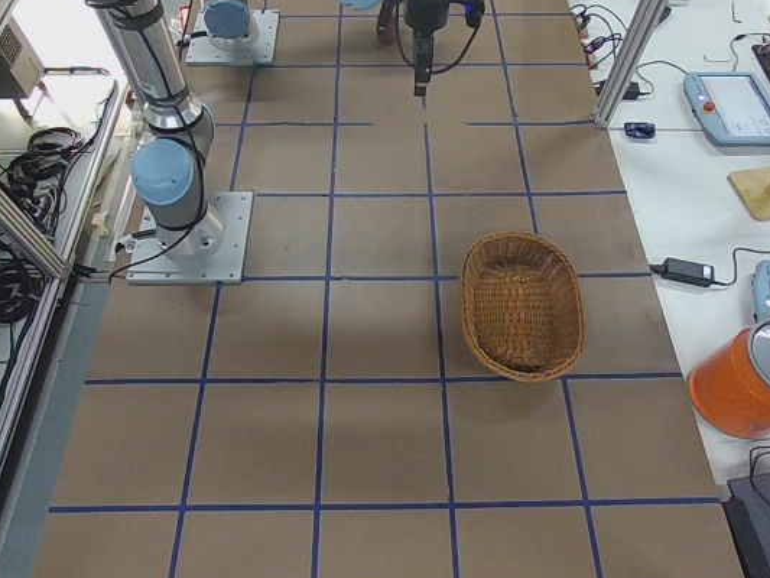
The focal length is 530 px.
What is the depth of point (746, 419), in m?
1.00
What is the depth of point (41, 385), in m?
1.91
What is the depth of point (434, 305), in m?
1.15
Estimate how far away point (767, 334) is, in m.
0.96
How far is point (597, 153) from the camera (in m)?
1.36
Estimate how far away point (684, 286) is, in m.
1.26
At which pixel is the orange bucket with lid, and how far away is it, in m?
(769, 376), 0.919 m
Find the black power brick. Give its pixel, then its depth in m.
(671, 268), 1.266 m
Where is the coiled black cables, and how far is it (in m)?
(7, 294), 1.989 m
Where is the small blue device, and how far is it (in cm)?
(636, 129), 149.5 cm
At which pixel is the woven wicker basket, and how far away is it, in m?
(522, 292), 1.141 m
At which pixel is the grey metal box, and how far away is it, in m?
(15, 70), 2.186 m
